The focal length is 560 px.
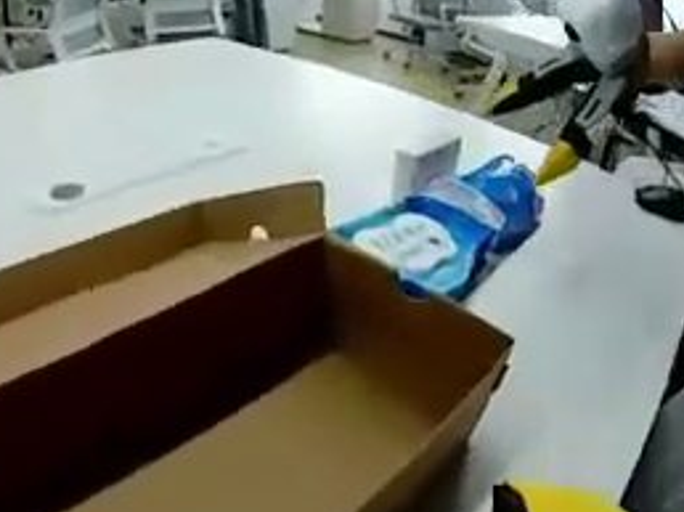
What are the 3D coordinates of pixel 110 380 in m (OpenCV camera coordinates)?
(-0.123, 0.069, 0.279)

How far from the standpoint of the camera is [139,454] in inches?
12.03

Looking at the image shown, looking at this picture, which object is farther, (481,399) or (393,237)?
(393,237)

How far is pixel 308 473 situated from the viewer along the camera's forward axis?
0.322 meters

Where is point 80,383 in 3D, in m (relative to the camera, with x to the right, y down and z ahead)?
(-0.133, 0.068, 0.263)

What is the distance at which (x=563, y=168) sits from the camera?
47.5 cm

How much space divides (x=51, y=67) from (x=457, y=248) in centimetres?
92.8

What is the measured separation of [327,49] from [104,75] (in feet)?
13.101

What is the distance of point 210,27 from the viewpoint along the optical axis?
121.20 inches

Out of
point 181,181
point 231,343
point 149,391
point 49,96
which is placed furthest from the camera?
point 49,96

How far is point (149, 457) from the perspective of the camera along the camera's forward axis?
0.308 metres

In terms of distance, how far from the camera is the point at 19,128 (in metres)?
0.707

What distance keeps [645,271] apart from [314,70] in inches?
30.31

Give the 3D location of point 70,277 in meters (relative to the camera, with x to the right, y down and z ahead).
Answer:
(-0.209, 0.017, 0.397)

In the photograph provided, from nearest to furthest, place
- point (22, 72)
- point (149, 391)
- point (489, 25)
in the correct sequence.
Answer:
point (149, 391)
point (22, 72)
point (489, 25)

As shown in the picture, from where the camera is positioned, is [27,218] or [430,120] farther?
[430,120]

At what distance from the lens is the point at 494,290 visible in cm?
52.3

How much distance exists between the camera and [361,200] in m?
0.636

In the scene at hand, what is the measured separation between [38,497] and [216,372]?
0.137 m

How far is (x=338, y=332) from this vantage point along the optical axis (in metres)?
0.411

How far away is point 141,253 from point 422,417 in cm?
26.2

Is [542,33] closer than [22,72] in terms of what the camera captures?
No

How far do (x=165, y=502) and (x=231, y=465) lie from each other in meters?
0.047
